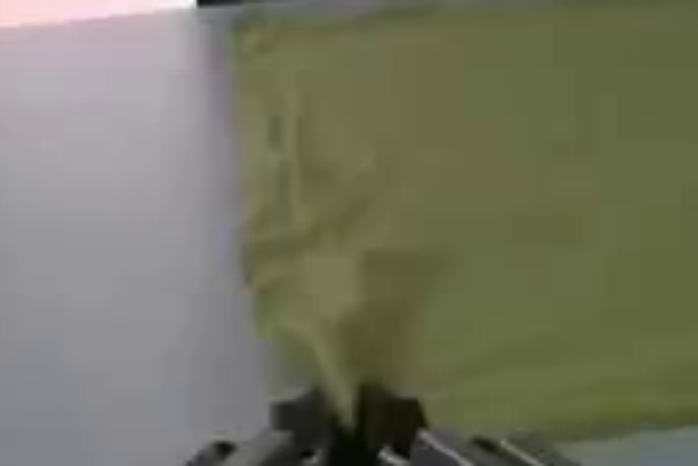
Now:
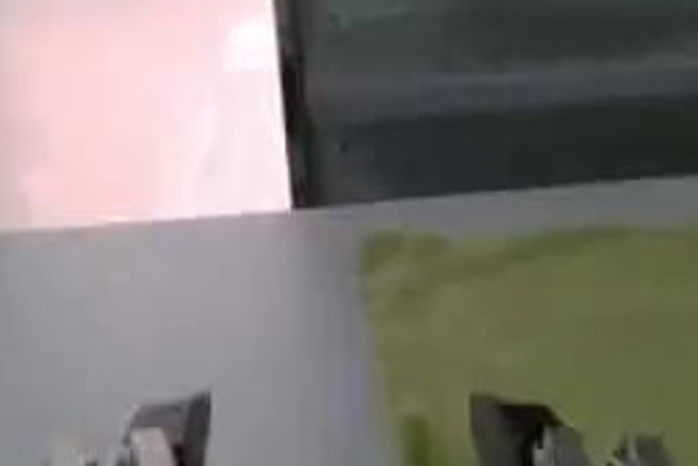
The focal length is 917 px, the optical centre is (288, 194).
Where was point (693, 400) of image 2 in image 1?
[451, 87]
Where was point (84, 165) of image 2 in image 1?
hidden
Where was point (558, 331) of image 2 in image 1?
[367, 60]
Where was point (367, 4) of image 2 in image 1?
out of view
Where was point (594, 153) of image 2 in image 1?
hidden
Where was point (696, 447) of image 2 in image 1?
[442, 108]
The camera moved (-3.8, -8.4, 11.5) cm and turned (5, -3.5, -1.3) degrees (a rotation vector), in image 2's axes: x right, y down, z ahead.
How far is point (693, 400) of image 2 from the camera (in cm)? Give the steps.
In image 1: (451, 87)
Lens distortion: small
Without the rotation = (451, 87) rotated by (-5, 3.5, 1.3) degrees = (510, 171)
Disparity in y = 171 − 400 = -229 px
Pixels from centre = 171 − 194 = -23 px
Depth = (focal length × move down − pixels from centre × move ahead) ÷ disparity = (917 × (-8.4) − (-23) × 11.5) ÷ (-229) = (-7702.8 − (-264.5)) ÷ (-229) = -7438.3 ÷ (-229) = 32.5 cm
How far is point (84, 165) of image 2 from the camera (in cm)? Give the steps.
In image 1: hidden, so can't triangulate
Depth ≈ 175.0 cm
